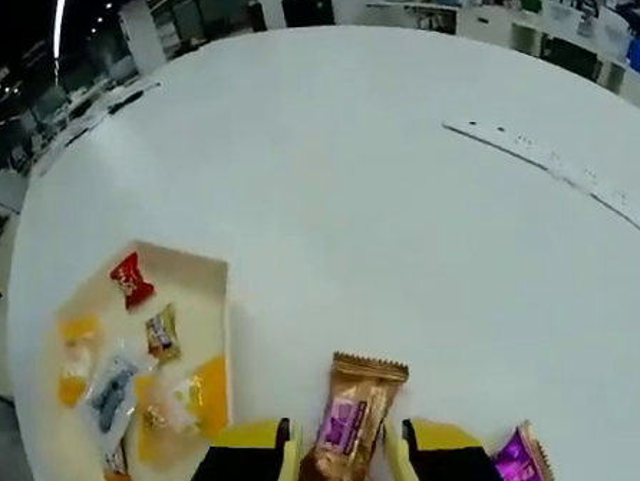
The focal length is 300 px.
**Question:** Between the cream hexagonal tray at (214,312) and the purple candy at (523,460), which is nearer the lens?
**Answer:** The purple candy is the nearer one.

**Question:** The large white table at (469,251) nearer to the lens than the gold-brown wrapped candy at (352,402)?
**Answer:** no

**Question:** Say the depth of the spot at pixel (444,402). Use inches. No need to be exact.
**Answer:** Close to 5 in.

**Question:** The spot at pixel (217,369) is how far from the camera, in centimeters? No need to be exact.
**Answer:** I'd estimate 15 cm.

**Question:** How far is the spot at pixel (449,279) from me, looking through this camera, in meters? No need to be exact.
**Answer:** 0.18 m.

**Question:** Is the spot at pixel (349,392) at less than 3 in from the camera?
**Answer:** no

